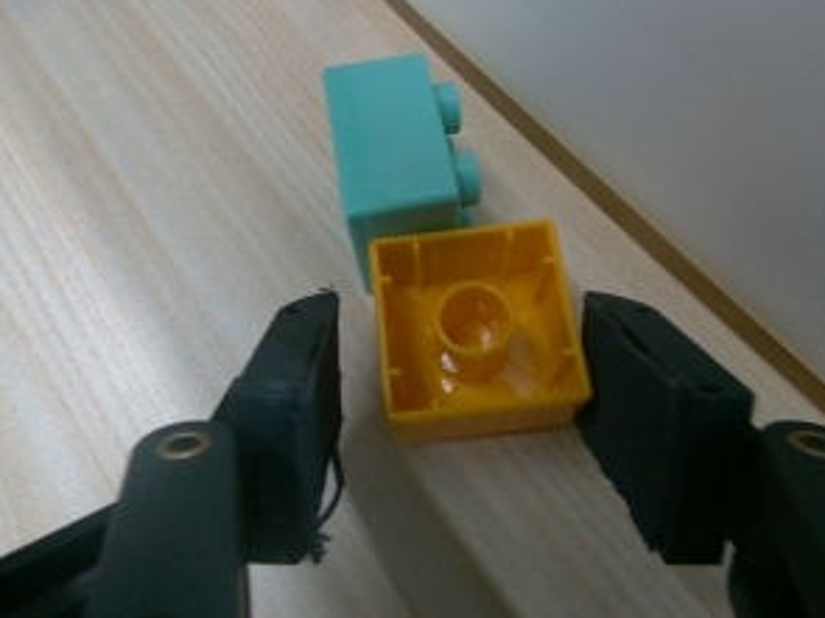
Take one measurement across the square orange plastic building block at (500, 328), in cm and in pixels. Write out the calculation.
Physical size ≈ 2.7 cm
Edges: (381, 342), (572, 320)
Apparent size = √((572 − 381)² + (342 − 320)²) = 192 px
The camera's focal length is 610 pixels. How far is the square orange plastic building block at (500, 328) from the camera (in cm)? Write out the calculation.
Depth = focal length × physical size ÷ apparent size = 610 × 2.7 ÷ 192 = 8.6 cm
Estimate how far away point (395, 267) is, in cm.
9.2
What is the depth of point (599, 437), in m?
0.089
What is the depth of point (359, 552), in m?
0.106
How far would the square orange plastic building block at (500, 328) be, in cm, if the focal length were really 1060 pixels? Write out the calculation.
Depth = focal length × physical size ÷ apparent size = 1060 × 2.7 ÷ 192 = 14.9 cm
